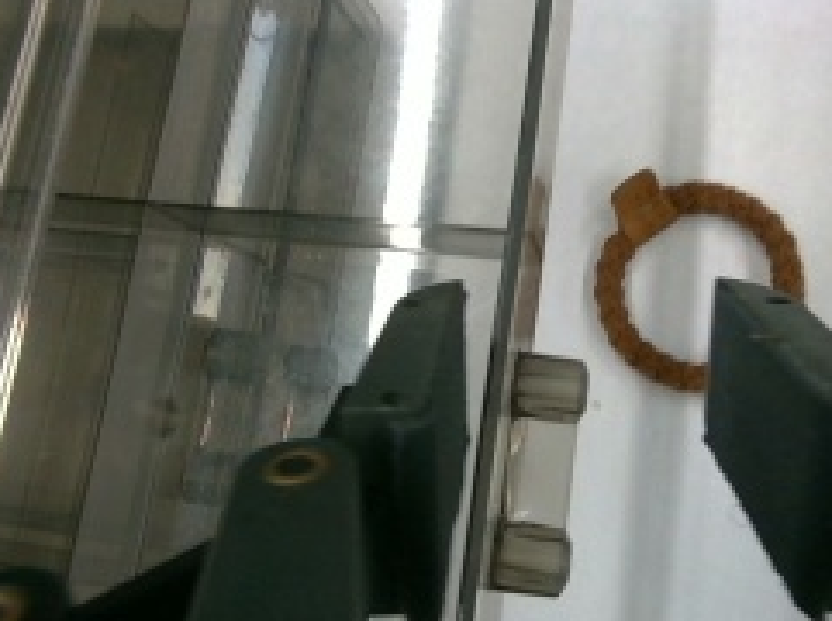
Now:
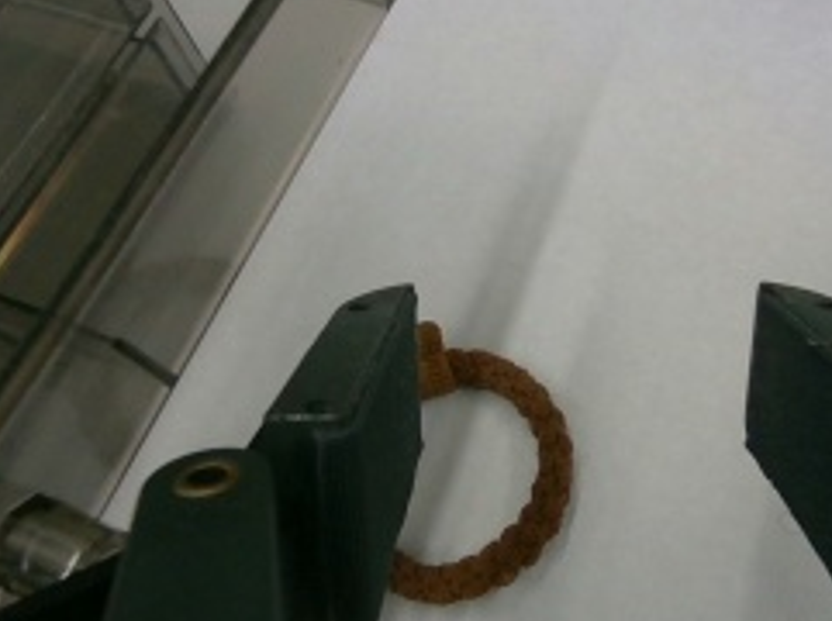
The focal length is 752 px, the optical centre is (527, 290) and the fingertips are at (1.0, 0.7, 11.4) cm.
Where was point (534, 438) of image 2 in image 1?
[760, 241]
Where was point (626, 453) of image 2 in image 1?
out of view
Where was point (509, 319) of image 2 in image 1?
[702, 148]
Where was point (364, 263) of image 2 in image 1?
[559, 135]
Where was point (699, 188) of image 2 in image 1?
out of view
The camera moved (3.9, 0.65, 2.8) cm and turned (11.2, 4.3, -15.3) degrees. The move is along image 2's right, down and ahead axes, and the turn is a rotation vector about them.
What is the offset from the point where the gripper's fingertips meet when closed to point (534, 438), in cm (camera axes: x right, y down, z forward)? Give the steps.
In image 1: (760, 241)
Lens distortion: small
Corrected for the turn = (760, 241) rotated by (-11.2, -4.3, 15.3) degrees = (688, 442)
Parallax in x = 688 - 534 = 154 px
Pixels from centre = 688 - 527 = 161 px
Depth = (focal length * move right - pixels from centre * move ahead) / parallax = (752 * 3.9 - 161 * 2.8) / 154 = (2932.8 - 450.8) / 154 = 2482 / 154 = 16.1 cm
Right of the camera = (x - centre x) * depth / focal length = (534 - 527) * 16.1 / 752 = 0.1 cm
Down from the camera = (y - centre y) * depth / focal length = (438 - 290) * 16.1 / 752 = 3.2 cm
From the fingertips = (right, down, depth) - fingertips = (0.1, 3.2, 16.1) - (1.0, 0.7, 11.4) = (-0.9, 2.5, 4.7) cm
Between the fingers? no
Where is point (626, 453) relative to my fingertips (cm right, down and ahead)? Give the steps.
In image 1: out of view, so can't triangulate
Depth ≈ 16.4 cm
Right of the camera = (x - centre x) * depth / focal length = (626 - 527) * 16.4 / 752 = 2.2 cm
Down from the camera = (y - centre y) * depth / focal length = (453 - 290) * 16.4 / 752 = 3.6 cm
From the fingertips = (right, down, depth) - fingertips = (2.2, 3.6, 16.4) - (1.0, 0.7, 11.4) = (1.2, 2.9, 5.0) cm
Between the fingers? no
